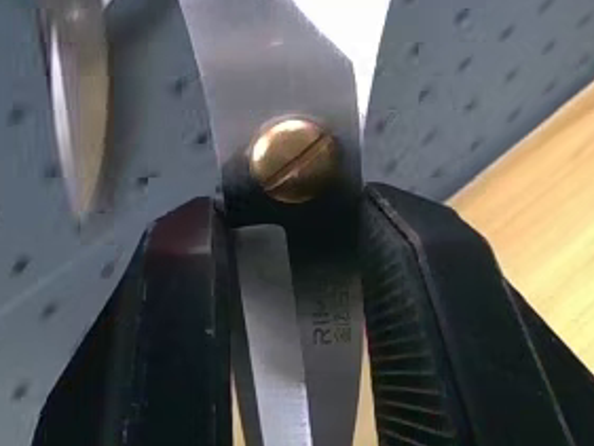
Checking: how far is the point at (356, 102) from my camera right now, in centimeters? It's roughly 9.4 cm from the lens.
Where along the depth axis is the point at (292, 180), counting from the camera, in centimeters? About 9.6 cm from the camera.
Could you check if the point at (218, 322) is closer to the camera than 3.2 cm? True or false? false
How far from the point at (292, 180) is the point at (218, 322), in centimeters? Around 2.7 cm, point to point.
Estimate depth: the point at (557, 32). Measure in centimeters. Approximately 38.9 cm.
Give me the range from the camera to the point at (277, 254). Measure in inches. The camera is 3.9 in from the point at (277, 254).
